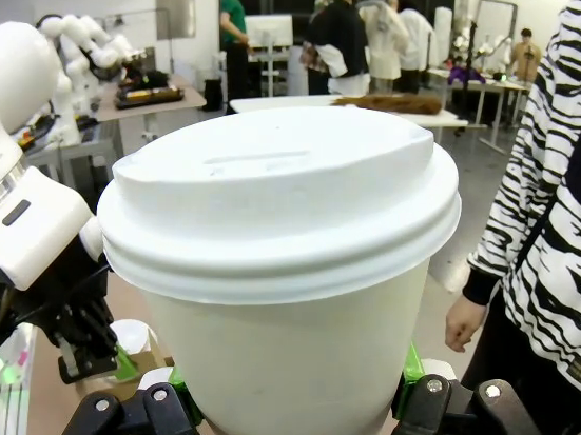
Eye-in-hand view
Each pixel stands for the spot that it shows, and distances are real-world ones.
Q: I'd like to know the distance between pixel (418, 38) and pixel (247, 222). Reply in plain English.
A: They're about 458cm apart.
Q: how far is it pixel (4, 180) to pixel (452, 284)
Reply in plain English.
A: Somewhere around 227cm.
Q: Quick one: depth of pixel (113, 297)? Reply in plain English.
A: 70cm, roughly.
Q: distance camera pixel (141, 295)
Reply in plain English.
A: Roughly 70cm.
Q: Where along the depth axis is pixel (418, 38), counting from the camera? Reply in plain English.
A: Roughly 388cm.
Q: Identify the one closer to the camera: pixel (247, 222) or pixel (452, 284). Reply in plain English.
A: pixel (247, 222)
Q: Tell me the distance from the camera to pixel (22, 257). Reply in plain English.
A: The camera is 16cm from pixel (22, 257).
